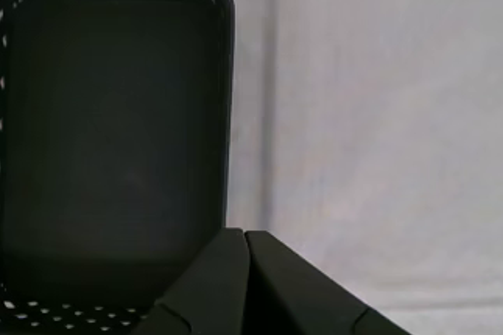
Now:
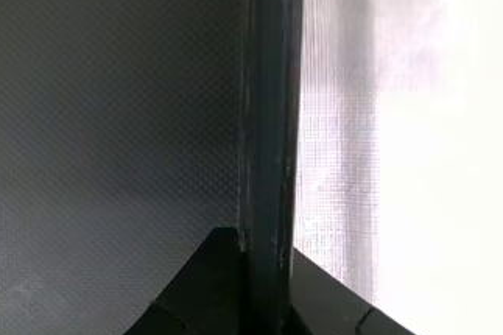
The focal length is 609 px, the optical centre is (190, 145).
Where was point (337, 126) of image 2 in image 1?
[259, 100]
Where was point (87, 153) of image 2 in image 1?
[139, 103]
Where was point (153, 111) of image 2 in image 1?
[173, 85]
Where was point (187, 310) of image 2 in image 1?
on the gripper
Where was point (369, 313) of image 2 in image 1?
on the gripper
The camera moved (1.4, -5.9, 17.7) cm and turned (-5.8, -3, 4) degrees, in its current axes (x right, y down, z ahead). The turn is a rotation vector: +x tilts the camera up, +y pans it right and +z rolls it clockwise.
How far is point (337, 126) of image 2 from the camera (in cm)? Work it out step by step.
In image 1: (259, 100)
Lens distortion: small
With the camera's turn undone = (259, 100) rotated by (5.8, 3, -4) degrees = (287, 31)
Shift in y = 31 − 126 = -95 px
Pixels from centre = 31 − 145 = -114 px
Depth = (focal length × move down − pixels from centre × move ahead) / shift = (609 × (-5.9) − (-114) × 17.7) / (-95) = (-3593.1 − (-2017.8)) / (-95) = -1575.3 / (-95) = 16.6 cm
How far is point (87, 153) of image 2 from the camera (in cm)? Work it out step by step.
In image 1: (139, 103)
Lens distortion: small
With the camera's turn undone = (139, 103) rotated by (5.8, 3, -4) degrees = (166, 43)
Shift in y = 43 − 153 = -110 px
Pixels from centre = 43 − 145 = -102 px
Depth = (focal length × move down − pixels from centre × move ahead) / shift = (609 × (-5.9) − (-102) × 17.7) / (-110) = (-3593.1 − (-1805.4)) / (-110) = -1787.7 / (-110) = 16.3 cm
